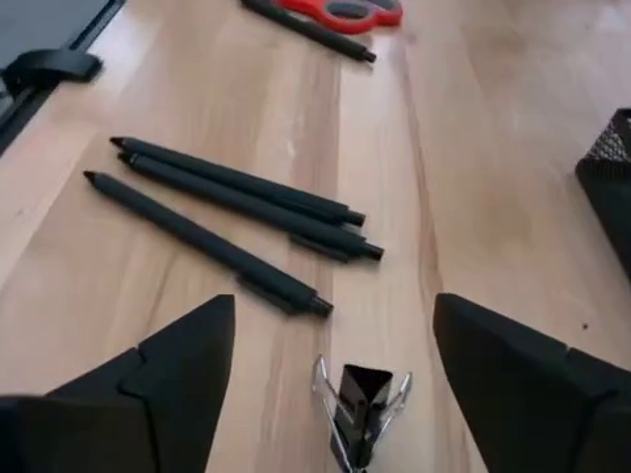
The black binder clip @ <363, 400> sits 1.2 inches from the gripper's fingertips.
